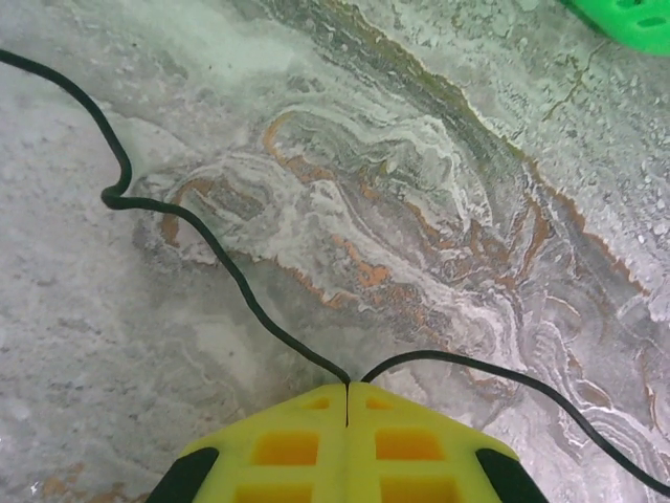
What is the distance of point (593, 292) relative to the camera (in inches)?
4.66

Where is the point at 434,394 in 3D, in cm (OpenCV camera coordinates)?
(2.4, 3.6, 10.3)

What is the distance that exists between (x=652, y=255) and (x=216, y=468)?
136 mm

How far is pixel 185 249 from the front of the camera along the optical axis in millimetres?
82

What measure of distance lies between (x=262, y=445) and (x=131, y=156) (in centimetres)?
5.8

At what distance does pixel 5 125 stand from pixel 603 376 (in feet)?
0.518

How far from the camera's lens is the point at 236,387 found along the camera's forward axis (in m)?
0.086

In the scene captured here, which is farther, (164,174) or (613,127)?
(613,127)

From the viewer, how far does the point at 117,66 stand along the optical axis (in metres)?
0.076

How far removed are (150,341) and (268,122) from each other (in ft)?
0.165

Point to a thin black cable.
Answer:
(199,225)

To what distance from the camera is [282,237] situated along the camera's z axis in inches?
3.46

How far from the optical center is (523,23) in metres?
0.105

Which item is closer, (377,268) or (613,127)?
(377,268)

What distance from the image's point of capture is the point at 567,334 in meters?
0.116

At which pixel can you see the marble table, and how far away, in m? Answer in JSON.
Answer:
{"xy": [419, 189], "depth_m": 0.098}

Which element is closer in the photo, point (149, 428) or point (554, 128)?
point (149, 428)

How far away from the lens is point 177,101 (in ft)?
0.262

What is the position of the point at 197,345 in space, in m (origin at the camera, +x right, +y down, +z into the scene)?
(-0.029, 0.019, 0.083)
